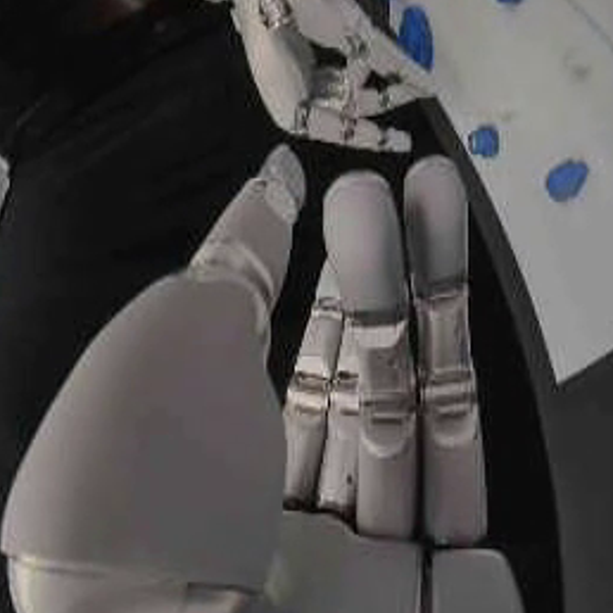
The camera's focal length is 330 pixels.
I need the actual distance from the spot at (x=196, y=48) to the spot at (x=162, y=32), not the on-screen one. around 17.9 centimetres
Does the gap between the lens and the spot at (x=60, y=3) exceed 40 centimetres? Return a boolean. true
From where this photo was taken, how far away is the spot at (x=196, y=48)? around 106.9 centimetres
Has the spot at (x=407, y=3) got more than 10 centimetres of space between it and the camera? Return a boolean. true
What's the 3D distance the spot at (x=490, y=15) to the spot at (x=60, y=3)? around 146.1 centimetres
